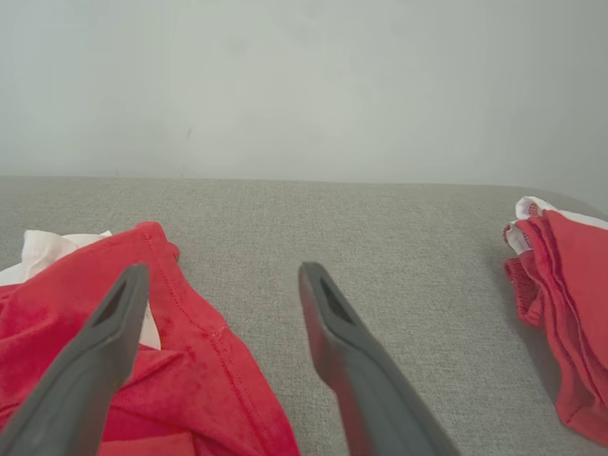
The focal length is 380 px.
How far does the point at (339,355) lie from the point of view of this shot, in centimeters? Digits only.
8.0
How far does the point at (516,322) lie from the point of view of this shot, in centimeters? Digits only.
26.2
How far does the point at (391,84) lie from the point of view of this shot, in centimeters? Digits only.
51.1
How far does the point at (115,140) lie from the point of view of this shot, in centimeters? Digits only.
51.5
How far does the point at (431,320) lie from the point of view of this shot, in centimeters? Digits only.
25.3
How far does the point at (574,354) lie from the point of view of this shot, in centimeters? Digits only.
21.3
